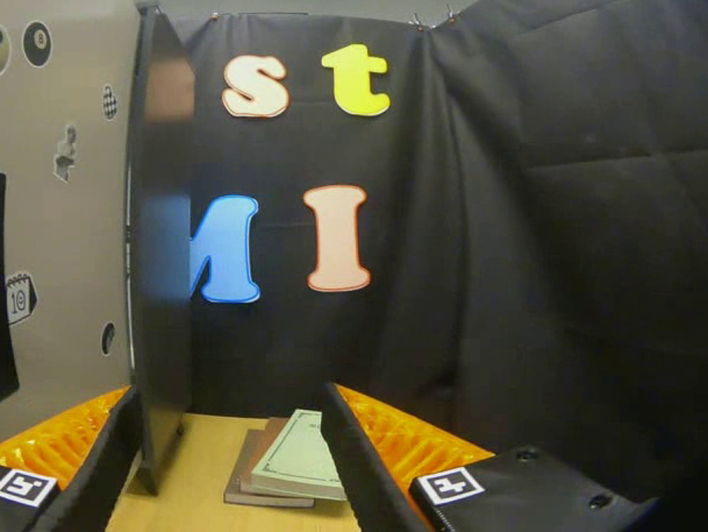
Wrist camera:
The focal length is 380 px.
Estimate the distance from the camera to the surface at (56, 484). A rough figure will do. Answer: Around 2 inches.
Depth of the surface at (434, 123) from the viewer? A rough figure will do. Answer: 36 inches, roughly.
Depth estimate for the surface at (322, 229), please. A rough figure will do. Answer: 35 inches, roughly.
